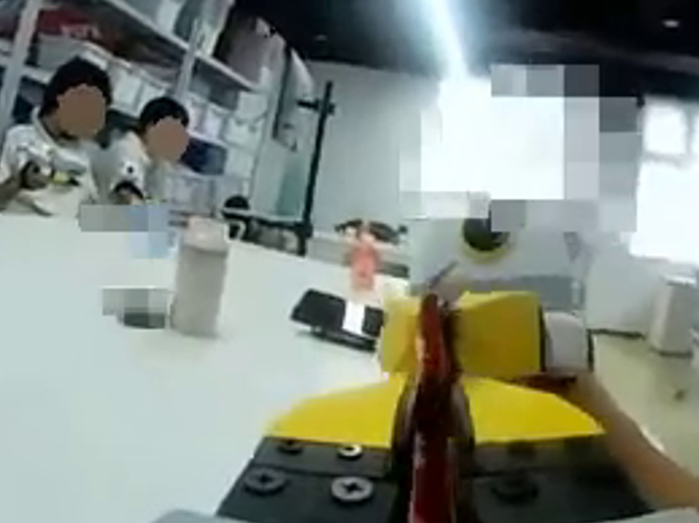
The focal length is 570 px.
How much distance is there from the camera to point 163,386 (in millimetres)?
597

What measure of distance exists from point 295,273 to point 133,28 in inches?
96.33

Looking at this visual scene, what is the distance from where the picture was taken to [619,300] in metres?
4.749

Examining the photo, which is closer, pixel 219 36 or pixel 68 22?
pixel 68 22

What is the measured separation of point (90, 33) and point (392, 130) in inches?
111.90

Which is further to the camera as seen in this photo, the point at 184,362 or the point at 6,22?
the point at 6,22

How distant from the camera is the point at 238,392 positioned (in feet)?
2.093

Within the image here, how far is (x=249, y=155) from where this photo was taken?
16.313 ft

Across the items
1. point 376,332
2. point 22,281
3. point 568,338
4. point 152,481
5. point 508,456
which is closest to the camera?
point 508,456

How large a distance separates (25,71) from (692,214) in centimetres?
502.9

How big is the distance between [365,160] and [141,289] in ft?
13.922

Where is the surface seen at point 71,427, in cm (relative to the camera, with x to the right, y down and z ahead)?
(-24.0, 15.4, 43.7)

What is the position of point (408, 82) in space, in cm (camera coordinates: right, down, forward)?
(53.6, -165.9, 508.7)

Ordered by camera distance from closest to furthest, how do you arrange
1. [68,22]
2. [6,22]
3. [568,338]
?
[568,338]
[6,22]
[68,22]

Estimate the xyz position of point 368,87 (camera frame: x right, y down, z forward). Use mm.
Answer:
(160, -1625, 5184)

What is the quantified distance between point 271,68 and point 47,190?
3.512 metres

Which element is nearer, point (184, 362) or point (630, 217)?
point (184, 362)

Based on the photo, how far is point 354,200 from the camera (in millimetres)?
5105

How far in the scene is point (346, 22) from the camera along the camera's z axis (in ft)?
15.555

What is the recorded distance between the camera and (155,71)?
372.8cm

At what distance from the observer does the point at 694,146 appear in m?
4.311

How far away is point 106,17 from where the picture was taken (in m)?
3.120

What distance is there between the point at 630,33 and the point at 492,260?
14.419ft
